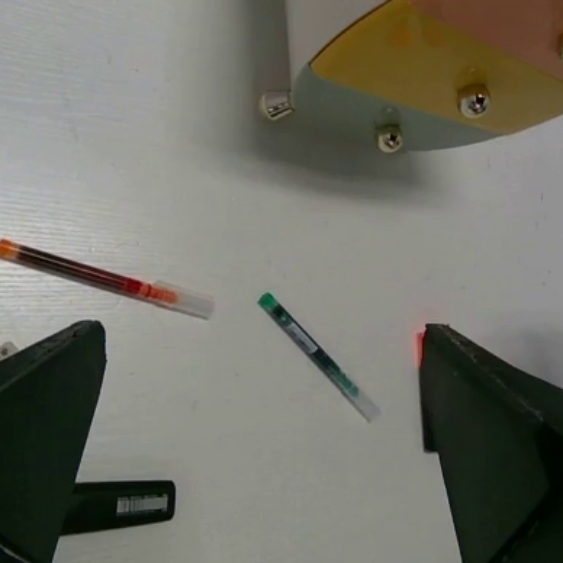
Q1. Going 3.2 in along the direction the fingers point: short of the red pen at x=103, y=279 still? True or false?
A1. True

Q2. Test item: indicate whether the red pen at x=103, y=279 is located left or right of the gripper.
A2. Left

